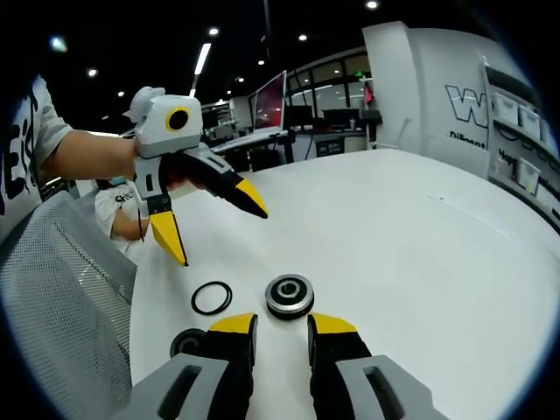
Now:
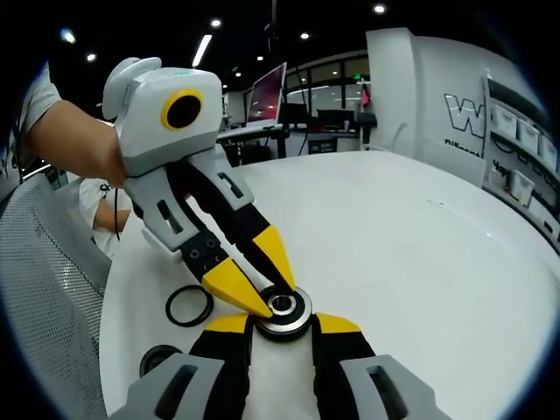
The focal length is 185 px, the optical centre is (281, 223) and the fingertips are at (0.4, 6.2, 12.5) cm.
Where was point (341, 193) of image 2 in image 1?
[344, 194]
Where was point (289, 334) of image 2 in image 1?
[295, 312]
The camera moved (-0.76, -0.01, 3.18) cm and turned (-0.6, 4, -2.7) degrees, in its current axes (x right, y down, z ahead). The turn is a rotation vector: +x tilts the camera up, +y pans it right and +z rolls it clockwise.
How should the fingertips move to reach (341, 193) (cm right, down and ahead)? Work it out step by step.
In image 1: (344, 194)
Lens distortion: too large to triangulate
Depth ≈ 33.1 cm
Right of the camera ≈ 11.2 cm
Down from the camera ≈ -5.5 cm
From the fingertips = (right, down, depth) − fingertips = (11.2, -5.5, 33.1) − (0.4, 6.2, 12.5) = (10.8, -11.7, 20.6) cm
Would the fingertips close on that exact spot? no
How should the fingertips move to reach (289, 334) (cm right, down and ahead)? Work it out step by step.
In image 1: (295, 312)
Lens distortion: too large to triangulate
Depth ≈ 10.6 cm
Right of the camera ≈ 0.5 cm
Down from the camera ≈ 7.3 cm
From the fingertips = (right, down, depth) − fingertips = (0.5, 7.3, 10.6) − (0.4, 6.2, 12.5) = (0.1, 1.1, -1.9) cm
Would the fingertips close on that exact spot? maybe
